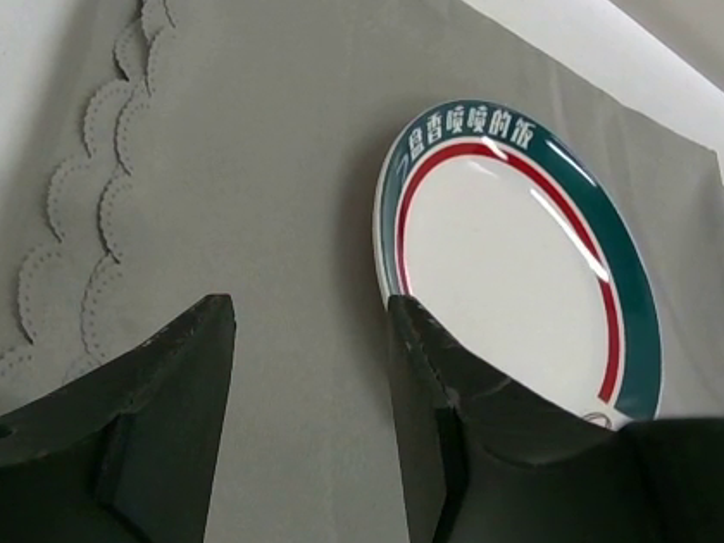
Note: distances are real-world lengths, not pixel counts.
As the crow flies, the point at [426, 102] to the point at [555, 6] is 21.5 cm.
Along the camera's viewing axis, the point at [426, 102] is 35.4 cm out.
When the point at [483, 24] and the point at [176, 511] are compared by distance to the camera, the closer is the point at [176, 511].
